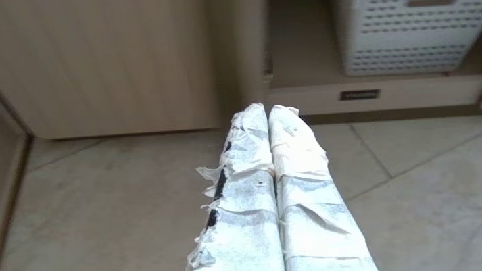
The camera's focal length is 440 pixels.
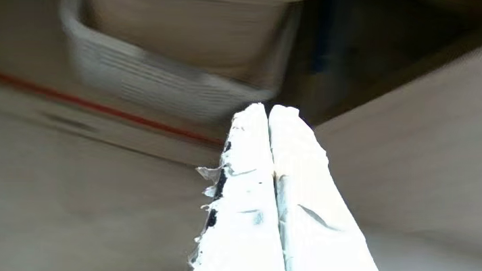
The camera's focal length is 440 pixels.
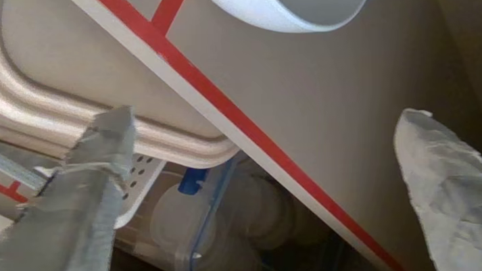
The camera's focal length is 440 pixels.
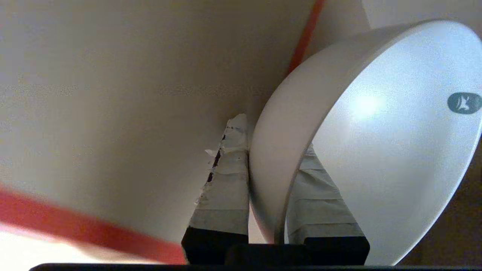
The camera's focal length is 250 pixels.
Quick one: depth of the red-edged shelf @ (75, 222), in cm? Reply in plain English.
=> The red-edged shelf @ (75, 222) appears at a camera distance of 14.5 centimetres.
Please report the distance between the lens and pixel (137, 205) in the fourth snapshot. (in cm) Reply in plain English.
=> In camera coordinates, pixel (137, 205) in the fourth snapshot has a depth of 16.0 centimetres.
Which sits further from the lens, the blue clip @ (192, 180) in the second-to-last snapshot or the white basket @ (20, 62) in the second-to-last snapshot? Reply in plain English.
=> Measured from the camera, the farther of the white basket @ (20, 62) in the second-to-last snapshot and the blue clip @ (192, 180) in the second-to-last snapshot is the blue clip.
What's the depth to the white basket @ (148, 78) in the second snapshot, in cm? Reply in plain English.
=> The distance between the lens and the white basket @ (148, 78) in the second snapshot is 54.7 centimetres.
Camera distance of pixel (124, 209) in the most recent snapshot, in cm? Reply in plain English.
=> Judging by eye, pixel (124, 209) in the most recent snapshot is 15.7 centimetres from the camera.
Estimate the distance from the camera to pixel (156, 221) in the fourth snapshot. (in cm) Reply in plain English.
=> In camera coordinates, pixel (156, 221) in the fourth snapshot has a depth of 17.4 centimetres.
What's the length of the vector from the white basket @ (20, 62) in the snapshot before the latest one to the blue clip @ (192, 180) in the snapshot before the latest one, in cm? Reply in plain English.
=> The real-world distance between the white basket @ (20, 62) in the snapshot before the latest one and the blue clip @ (192, 180) in the snapshot before the latest one is approximately 29.2 centimetres.
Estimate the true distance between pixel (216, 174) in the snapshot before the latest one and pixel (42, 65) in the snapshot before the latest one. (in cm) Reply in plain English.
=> Going straight from pixel (216, 174) in the snapshot before the latest one to pixel (42, 65) in the snapshot before the latest one covers 28.5 centimetres.
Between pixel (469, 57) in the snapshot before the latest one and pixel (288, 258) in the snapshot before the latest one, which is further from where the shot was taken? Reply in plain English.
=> Of pixel (288, 258) in the snapshot before the latest one and pixel (469, 57) in the snapshot before the latest one, the more distant from the viewpoint is pixel (288, 258) in the snapshot before the latest one.
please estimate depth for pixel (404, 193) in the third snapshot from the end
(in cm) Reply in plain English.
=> Measured from the camera, pixel (404, 193) in the third snapshot from the end is 59.7 centimetres away.
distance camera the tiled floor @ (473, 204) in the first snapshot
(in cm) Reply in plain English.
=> The estimated depth of the tiled floor @ (473, 204) in the first snapshot from the camera is 76.7 centimetres.
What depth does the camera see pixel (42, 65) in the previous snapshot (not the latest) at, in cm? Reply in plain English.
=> The distance from the camera to pixel (42, 65) in the previous snapshot (not the latest) is 25.2 centimetres.
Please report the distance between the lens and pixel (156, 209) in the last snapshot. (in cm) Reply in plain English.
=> Measured from the camera, pixel (156, 209) in the last snapshot is 16.8 centimetres away.
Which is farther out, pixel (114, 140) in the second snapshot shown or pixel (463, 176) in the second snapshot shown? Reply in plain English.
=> Of pixel (114, 140) in the second snapshot shown and pixel (463, 176) in the second snapshot shown, the camera is farther from pixel (114, 140) in the second snapshot shown.
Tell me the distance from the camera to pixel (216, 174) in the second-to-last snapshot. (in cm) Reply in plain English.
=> Pixel (216, 174) in the second-to-last snapshot is at a depth of 50.8 centimetres.
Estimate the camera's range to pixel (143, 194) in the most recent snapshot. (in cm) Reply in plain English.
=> The range from the camera to pixel (143, 194) in the most recent snapshot is 15.6 centimetres.
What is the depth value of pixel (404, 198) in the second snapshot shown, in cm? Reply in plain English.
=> The scene depth at pixel (404, 198) in the second snapshot shown is 62.1 centimetres.
